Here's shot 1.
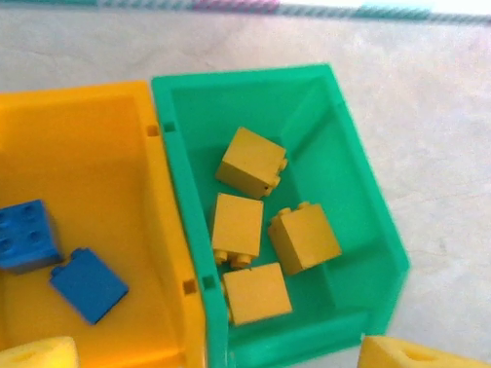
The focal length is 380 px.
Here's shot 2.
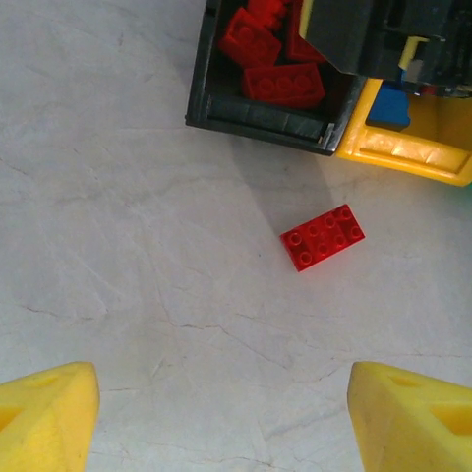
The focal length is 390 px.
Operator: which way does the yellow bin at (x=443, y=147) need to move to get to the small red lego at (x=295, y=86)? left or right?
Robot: left
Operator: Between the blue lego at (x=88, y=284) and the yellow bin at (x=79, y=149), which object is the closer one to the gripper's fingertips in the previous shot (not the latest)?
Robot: the blue lego
